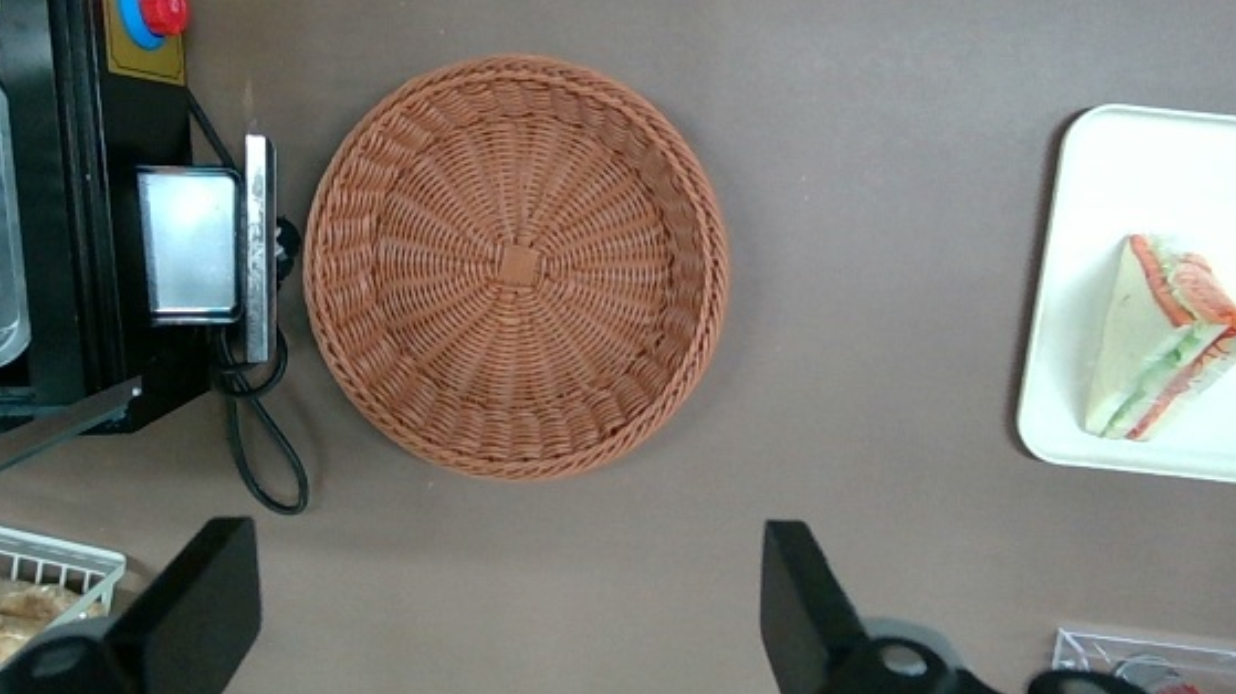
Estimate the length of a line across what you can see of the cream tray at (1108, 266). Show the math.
Physical size ≈ 26.6 cm
Opposite edges: (1145, 473), (1181, 112)
Size in pixels = √((1181 - 1145)² + (473 - 112)²) = 363 px
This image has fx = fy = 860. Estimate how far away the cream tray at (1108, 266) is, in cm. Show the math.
Depth = focal length × physical size / size in pixels = 860 × 26.6 / 363 = 63.0 cm
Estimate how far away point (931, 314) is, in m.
0.63
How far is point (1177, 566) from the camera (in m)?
0.65
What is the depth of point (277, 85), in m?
0.63
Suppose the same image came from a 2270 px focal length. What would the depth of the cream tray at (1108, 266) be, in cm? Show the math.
Depth = focal length × physical size / size in pixels = 2270 × 26.6 / 363 = 166.3 cm
